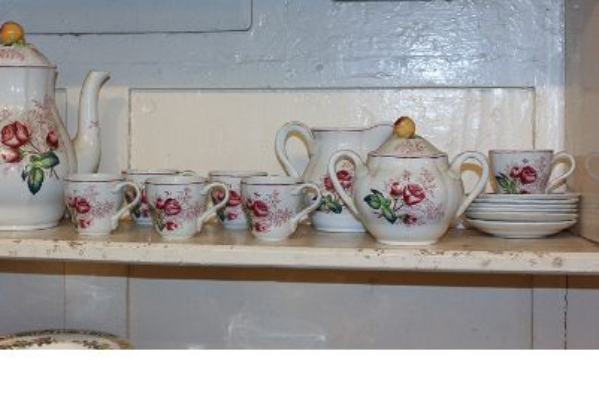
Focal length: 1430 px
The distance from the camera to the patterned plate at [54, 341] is 1.687 m.
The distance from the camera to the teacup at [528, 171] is 1.613 m.
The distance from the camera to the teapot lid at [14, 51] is 1.620 m.
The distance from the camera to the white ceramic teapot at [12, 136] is 1.605 m.
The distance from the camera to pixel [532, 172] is 1.612 m.
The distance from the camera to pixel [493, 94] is 1.728 m.
